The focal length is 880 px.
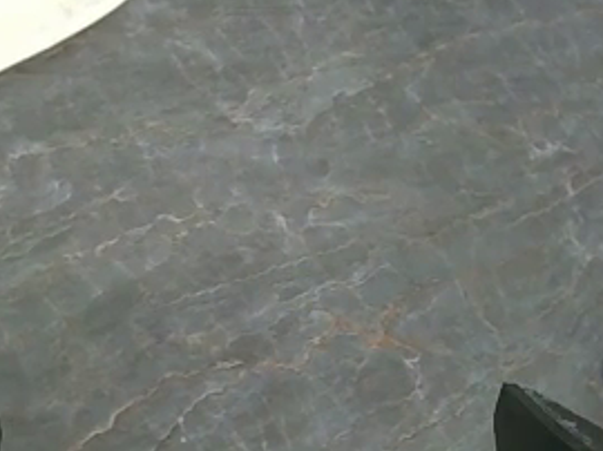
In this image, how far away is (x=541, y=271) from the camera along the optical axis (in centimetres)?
51.4

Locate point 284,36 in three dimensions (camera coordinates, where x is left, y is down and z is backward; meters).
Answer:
(0.011, -0.111, -0.530)

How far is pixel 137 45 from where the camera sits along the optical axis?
49.1 cm

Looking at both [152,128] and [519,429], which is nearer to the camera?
[519,429]

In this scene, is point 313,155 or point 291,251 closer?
point 291,251

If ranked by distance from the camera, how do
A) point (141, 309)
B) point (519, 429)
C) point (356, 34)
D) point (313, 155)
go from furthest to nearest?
point (356, 34), point (313, 155), point (141, 309), point (519, 429)

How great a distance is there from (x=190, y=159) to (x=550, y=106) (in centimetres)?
24.7

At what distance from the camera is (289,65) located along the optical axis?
0.521 meters

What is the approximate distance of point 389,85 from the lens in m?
0.540

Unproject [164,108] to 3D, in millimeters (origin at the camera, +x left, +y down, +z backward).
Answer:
(75, -63, -478)

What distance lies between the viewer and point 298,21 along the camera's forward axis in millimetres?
539

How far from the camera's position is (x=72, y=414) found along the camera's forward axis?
1.269 feet

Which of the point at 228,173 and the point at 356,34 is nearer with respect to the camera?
the point at 228,173

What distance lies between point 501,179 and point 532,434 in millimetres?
419

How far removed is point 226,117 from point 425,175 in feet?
0.396

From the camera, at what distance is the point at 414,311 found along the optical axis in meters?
0.472

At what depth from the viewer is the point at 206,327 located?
0.428 meters

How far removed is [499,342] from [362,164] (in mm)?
125

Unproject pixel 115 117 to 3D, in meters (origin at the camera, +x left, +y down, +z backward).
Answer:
(0.099, -0.057, -0.466)

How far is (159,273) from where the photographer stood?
0.433 m

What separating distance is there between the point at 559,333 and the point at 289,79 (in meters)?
0.212

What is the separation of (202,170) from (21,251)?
0.348 ft

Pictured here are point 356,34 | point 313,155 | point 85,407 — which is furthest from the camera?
point 356,34
